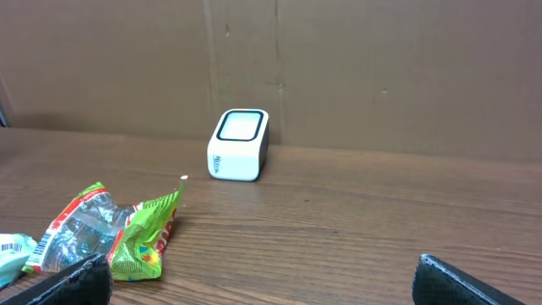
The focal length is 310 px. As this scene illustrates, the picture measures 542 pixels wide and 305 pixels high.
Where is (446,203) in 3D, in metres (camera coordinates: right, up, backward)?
(0.247, -0.072, -0.447)

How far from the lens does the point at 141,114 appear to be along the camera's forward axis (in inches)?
29.26

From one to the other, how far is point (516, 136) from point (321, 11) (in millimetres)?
395

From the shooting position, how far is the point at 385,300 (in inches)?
11.91

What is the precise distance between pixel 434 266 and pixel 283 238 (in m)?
0.315

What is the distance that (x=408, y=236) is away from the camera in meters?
0.386

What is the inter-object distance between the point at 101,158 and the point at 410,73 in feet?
2.029

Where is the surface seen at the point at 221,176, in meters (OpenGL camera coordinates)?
(-0.085, -0.040, -0.531)

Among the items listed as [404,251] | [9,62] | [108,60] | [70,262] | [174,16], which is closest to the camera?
[70,262]

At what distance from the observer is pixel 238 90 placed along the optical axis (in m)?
0.648

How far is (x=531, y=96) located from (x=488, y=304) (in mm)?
593

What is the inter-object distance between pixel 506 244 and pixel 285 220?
260 millimetres

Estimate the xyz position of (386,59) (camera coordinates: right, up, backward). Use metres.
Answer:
(0.199, 0.161, -0.548)

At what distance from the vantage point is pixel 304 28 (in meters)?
0.563

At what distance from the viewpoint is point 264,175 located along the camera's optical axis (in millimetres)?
543

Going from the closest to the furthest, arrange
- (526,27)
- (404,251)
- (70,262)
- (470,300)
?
1. (470,300)
2. (70,262)
3. (404,251)
4. (526,27)

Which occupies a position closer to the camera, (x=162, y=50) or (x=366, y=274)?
(x=366, y=274)

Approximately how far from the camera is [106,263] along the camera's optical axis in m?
0.092

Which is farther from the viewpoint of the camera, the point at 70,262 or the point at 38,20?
the point at 38,20

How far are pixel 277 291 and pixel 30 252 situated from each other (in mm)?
280

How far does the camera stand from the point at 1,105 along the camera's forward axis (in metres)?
0.876

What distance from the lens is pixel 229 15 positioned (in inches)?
23.26

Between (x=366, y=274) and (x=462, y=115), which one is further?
(x=462, y=115)
